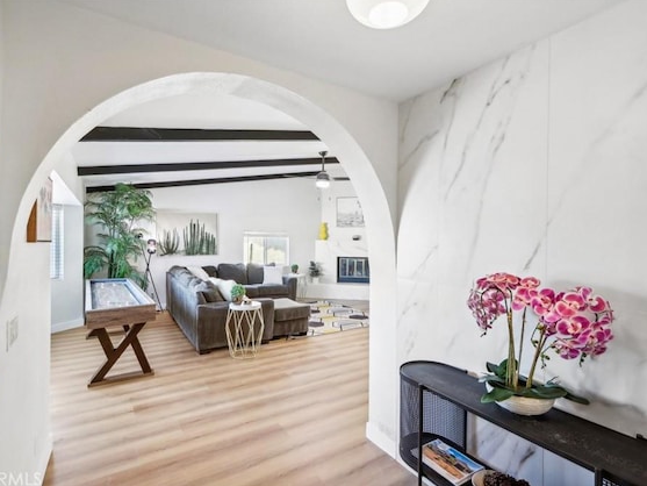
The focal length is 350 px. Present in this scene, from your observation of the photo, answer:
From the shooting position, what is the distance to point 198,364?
12.9 ft

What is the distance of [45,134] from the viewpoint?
138 cm

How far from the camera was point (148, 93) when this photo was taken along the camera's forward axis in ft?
5.60

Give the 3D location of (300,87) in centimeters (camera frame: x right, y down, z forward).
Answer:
(-13, -88, 200)

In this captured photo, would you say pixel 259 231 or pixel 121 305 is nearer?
pixel 121 305

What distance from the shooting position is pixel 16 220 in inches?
52.0

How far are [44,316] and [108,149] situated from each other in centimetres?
252

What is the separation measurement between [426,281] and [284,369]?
7.60ft

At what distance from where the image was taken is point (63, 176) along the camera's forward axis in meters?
3.86

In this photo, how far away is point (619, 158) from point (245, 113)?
2.70m

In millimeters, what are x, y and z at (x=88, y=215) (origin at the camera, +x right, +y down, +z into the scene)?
(-3922, -455, 5872)

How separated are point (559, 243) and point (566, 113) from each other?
563mm

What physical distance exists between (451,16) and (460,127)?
64 cm

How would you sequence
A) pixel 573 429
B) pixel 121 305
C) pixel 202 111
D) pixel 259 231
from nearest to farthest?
pixel 573 429
pixel 202 111
pixel 121 305
pixel 259 231

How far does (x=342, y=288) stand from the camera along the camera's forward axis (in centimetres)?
820

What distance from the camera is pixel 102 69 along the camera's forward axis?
1.50 meters

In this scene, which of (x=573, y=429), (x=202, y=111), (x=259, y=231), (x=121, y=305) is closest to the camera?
(x=573, y=429)

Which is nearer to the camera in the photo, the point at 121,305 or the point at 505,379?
the point at 505,379

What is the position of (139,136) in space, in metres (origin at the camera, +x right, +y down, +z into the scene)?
(-1.75, -1.01, 3.34)

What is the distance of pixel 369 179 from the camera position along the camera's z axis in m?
2.34

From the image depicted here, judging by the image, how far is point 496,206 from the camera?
69.7 inches

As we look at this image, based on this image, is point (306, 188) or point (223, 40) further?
point (306, 188)

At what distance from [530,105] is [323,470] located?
234cm
